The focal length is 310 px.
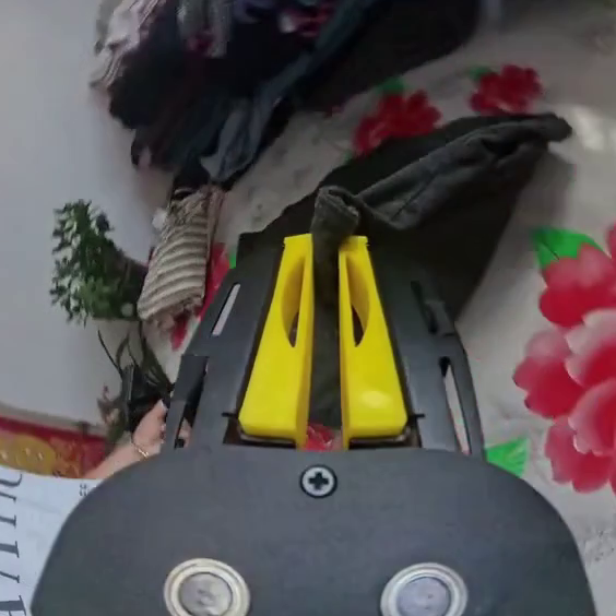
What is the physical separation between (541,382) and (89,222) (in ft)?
4.549

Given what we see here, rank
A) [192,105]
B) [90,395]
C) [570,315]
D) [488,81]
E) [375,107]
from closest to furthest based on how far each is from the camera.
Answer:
[570,315]
[488,81]
[375,107]
[192,105]
[90,395]

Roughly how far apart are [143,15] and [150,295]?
1296 mm

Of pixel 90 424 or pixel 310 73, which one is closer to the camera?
pixel 310 73

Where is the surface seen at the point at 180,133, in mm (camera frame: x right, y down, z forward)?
(-373, -487, 736)

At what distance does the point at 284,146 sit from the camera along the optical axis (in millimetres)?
746

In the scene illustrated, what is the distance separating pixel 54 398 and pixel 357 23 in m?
2.188

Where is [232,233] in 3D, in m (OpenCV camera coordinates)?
(-0.227, -0.218, 0.874)

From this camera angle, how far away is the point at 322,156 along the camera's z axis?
0.602 meters

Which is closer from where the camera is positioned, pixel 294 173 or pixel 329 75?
pixel 329 75

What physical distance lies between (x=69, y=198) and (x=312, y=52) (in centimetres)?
161.5

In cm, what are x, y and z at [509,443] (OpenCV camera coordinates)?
(20.0, 14.7, 26.3)

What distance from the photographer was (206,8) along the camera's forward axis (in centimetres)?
36.9

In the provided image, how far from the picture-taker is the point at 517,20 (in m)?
0.261

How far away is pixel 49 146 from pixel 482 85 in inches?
79.07

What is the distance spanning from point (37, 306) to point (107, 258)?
0.733 m

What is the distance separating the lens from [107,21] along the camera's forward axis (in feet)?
3.281

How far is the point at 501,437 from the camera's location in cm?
27.0

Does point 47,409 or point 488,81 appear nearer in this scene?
point 488,81

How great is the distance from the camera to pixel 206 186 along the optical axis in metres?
1.035

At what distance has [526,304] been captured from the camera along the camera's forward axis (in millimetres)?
271

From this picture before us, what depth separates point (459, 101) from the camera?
1.160 feet

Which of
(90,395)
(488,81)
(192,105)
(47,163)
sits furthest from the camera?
(90,395)
